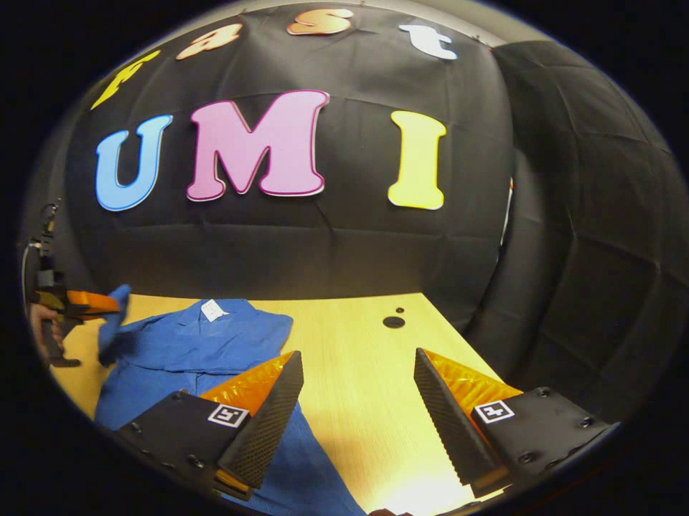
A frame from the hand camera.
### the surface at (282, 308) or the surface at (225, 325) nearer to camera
surface at (225, 325)

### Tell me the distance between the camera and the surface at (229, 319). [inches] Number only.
19.0

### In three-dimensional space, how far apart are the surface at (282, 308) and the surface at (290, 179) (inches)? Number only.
14.7

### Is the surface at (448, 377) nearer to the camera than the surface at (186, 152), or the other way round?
surface at (448, 377)

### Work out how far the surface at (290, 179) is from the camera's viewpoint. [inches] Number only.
19.5

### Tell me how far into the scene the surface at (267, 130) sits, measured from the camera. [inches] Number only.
17.2

